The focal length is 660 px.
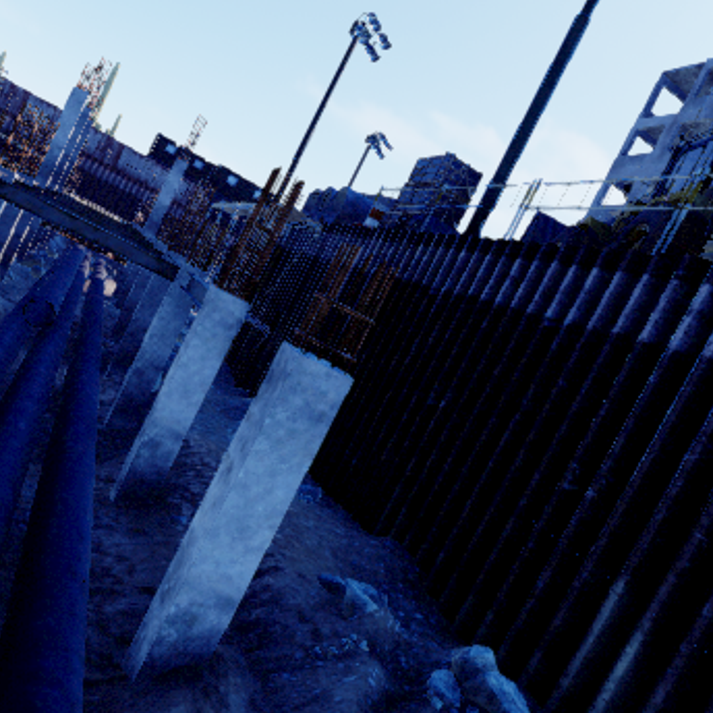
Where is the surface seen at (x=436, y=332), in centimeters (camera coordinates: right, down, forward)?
(156, -45, 1325)

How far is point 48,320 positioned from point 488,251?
10.1 meters

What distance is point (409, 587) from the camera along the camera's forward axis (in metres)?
10.0

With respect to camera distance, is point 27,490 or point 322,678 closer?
point 322,678

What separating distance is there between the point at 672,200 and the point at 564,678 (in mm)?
9054

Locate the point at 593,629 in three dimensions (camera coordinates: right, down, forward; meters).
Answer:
(2.66, 3.07, 7.44)

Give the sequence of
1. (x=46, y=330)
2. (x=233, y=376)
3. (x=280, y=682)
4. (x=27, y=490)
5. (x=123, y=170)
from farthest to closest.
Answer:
(x=123, y=170) → (x=233, y=376) → (x=46, y=330) → (x=27, y=490) → (x=280, y=682)

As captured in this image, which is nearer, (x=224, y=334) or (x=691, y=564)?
(x=691, y=564)

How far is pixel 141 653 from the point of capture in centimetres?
626

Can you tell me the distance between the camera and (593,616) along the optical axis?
7670mm

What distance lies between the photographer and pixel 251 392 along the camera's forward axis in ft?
72.4

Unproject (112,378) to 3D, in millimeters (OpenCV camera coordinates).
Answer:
(-7151, 662, 19171)

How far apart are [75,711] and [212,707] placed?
1650mm

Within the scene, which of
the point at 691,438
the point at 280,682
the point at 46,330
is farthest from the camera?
the point at 46,330

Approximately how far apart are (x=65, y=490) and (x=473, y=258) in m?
8.71

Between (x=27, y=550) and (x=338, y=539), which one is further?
(x=338, y=539)

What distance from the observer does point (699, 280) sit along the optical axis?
8.50 meters

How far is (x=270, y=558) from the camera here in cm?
903

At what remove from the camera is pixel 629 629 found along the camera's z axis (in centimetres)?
724

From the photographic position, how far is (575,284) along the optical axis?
34.1ft

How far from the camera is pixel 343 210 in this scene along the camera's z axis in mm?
23743

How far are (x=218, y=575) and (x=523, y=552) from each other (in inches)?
174

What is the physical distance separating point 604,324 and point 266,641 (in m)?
6.20
